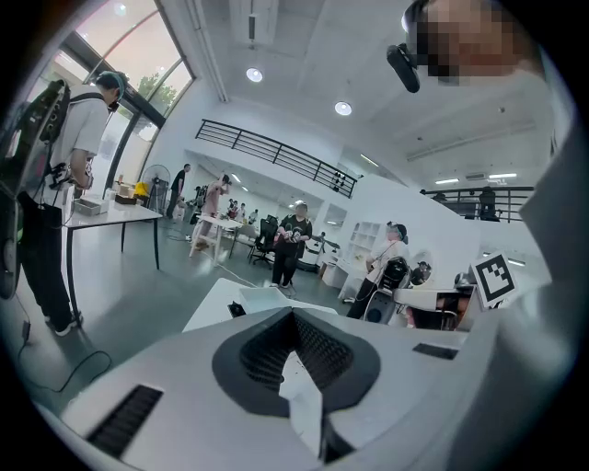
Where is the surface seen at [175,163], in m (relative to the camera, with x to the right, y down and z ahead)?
(-3.825, -2.306, 3.340)

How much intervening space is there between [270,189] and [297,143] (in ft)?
6.334

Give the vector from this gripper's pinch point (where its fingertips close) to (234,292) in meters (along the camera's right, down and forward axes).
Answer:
(-0.280, 0.210, 0.461)

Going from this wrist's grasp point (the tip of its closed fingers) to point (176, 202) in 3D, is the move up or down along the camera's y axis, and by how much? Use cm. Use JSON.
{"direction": "up", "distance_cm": 101.7}

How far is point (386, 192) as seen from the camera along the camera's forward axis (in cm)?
318.2

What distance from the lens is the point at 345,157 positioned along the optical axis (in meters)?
4.726

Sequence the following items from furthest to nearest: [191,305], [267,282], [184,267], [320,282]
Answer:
1. [320,282]
2. [267,282]
3. [184,267]
4. [191,305]

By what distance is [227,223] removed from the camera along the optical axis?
2.512 m

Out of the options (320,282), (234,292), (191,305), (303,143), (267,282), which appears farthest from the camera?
(303,143)

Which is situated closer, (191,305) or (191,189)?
(191,305)

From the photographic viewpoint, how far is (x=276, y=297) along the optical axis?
490 millimetres

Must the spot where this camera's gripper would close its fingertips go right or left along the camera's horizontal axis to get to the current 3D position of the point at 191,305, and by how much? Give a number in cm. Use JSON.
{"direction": "left", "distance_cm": 111.2}

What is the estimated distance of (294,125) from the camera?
415.5 centimetres

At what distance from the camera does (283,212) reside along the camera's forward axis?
5.117 m

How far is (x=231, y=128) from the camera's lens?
382.3 centimetres

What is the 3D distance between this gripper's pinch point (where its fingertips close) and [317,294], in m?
2.849

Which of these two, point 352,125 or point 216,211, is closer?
point 216,211

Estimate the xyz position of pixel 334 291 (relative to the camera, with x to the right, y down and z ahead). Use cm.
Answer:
(95.9, 135.4, 312.3)

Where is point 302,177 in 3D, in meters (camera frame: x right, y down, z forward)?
(0.262, -1.941, 4.437)

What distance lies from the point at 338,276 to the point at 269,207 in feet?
10.993

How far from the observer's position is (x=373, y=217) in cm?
330.7

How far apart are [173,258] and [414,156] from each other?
7863 millimetres

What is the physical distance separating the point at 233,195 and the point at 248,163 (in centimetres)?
133.8

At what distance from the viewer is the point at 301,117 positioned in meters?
4.057

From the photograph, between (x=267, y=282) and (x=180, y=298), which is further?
(x=267, y=282)

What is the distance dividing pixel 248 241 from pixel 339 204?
3272 mm

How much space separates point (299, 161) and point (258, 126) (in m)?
1.942
